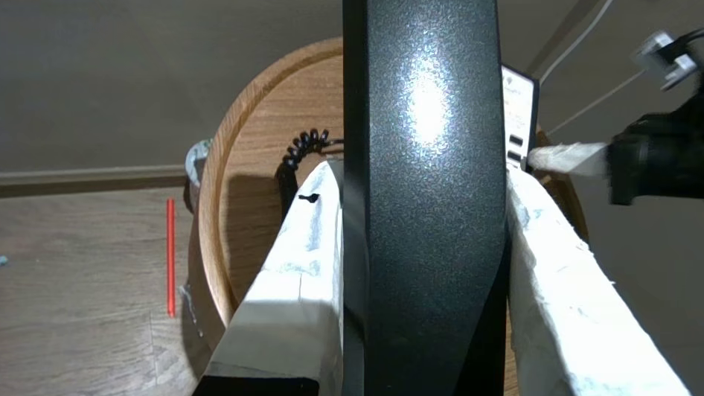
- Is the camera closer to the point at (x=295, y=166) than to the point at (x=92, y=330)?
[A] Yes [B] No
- [A] Yes
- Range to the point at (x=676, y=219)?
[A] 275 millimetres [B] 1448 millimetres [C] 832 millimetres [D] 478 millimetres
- [C] 832 millimetres
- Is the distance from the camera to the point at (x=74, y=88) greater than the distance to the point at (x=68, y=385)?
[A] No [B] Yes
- [A] No
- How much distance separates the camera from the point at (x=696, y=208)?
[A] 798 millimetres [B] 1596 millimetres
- [A] 798 millimetres
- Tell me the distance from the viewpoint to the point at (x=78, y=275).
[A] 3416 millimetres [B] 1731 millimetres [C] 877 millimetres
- [C] 877 millimetres
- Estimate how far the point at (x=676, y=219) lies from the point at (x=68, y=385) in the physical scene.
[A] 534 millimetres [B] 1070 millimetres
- [B] 1070 millimetres
